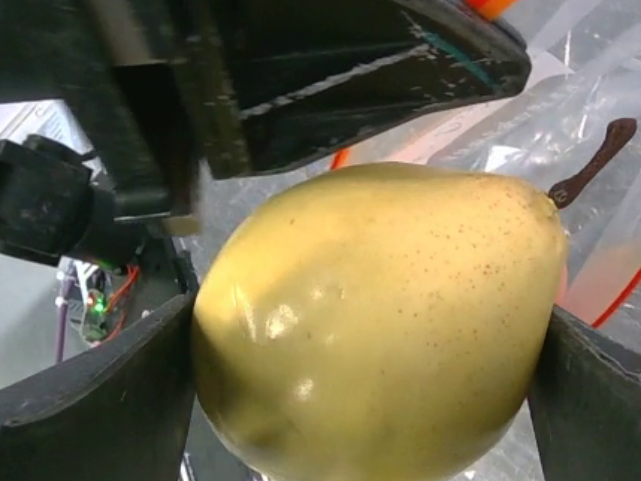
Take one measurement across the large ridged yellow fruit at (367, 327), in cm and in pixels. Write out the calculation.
Actual size ≈ 7.0 cm
Edges: (197, 307), (539, 348)
Apparent size = sqrt((539 - 197)^2 + (348 - 307)^2) = 344 px
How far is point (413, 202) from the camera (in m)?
0.112
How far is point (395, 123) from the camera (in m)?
0.153
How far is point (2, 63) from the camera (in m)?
0.099
